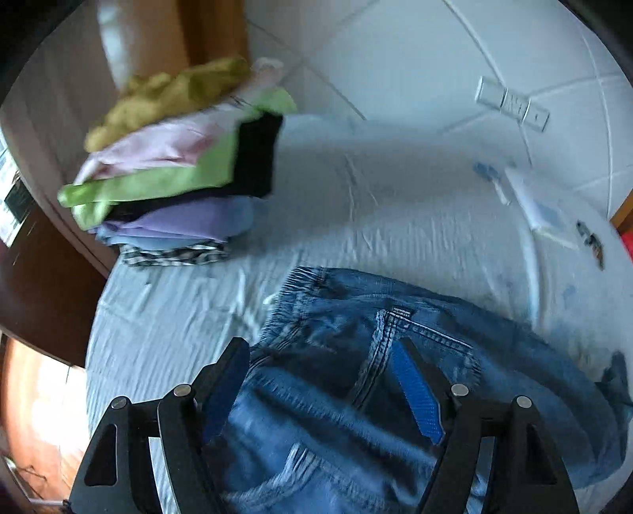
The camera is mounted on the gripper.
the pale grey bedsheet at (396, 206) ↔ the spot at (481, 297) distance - 0.176 meters.
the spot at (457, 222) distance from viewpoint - 0.323 meters.
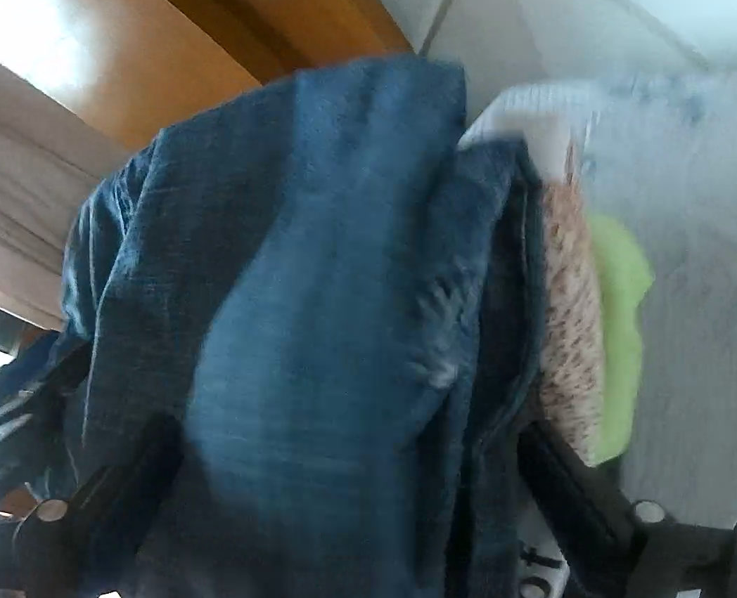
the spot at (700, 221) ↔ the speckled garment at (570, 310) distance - 0.230 meters.
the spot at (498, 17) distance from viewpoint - 0.409 meters.
